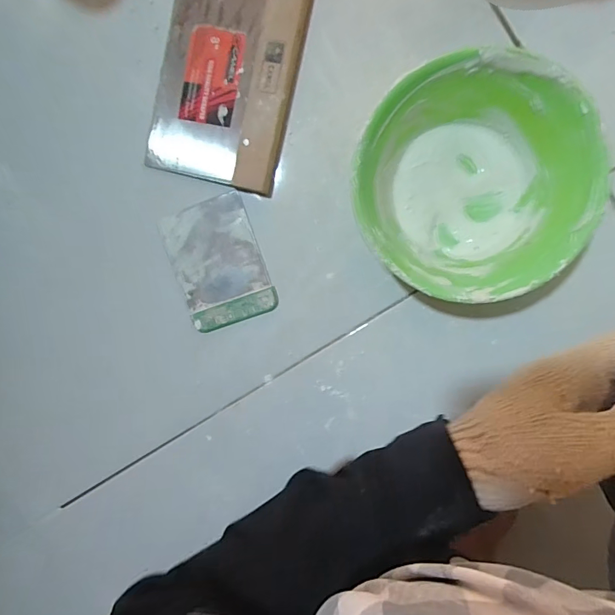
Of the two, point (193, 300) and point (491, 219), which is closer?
point (491, 219)

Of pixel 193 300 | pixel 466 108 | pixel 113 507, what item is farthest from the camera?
pixel 113 507

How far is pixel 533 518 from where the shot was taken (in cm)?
35.0

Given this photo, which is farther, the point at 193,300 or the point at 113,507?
the point at 113,507

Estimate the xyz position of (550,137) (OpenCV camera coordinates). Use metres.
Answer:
(0.184, -0.129, 0.324)

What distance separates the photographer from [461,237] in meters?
0.355

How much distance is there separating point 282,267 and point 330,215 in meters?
0.064

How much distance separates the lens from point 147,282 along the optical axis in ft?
1.860

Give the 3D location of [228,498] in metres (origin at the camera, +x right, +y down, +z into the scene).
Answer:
(-0.078, 0.187, 0.418)

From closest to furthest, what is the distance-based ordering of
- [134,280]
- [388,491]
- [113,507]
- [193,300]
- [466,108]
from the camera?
[388,491]
[466,108]
[193,300]
[113,507]
[134,280]

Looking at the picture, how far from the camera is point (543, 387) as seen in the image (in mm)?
223

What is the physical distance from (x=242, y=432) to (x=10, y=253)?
0.262 meters

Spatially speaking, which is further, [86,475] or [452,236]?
[86,475]

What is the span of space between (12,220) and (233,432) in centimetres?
27.9

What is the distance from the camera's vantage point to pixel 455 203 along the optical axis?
13.99 inches

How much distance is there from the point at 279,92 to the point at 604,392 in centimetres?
31.1

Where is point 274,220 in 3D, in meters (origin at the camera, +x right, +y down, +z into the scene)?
(-0.029, -0.077, 0.378)

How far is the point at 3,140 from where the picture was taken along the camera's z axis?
0.396m

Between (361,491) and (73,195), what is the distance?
1.386ft

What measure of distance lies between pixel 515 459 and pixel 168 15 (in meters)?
0.422

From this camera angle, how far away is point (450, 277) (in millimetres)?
319

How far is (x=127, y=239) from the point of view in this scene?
0.543m

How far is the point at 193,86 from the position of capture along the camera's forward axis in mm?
368
